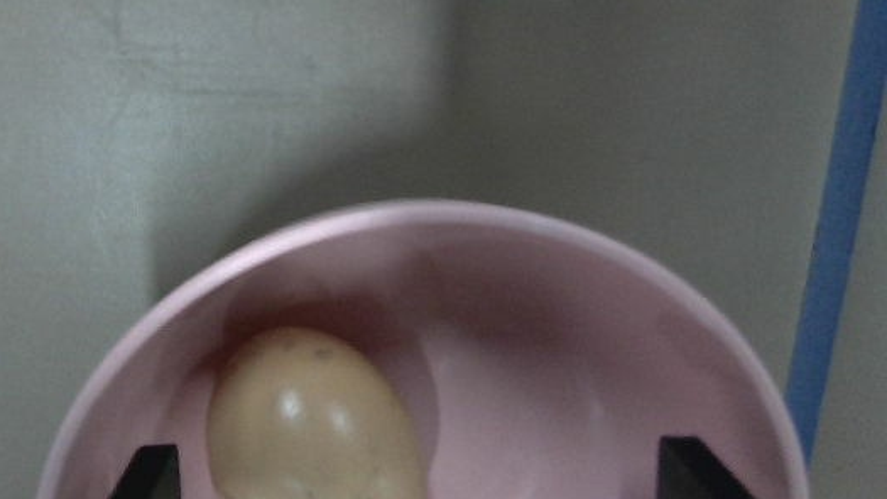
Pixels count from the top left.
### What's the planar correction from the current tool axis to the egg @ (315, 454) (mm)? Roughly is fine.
left: 19 mm; up: 5 mm

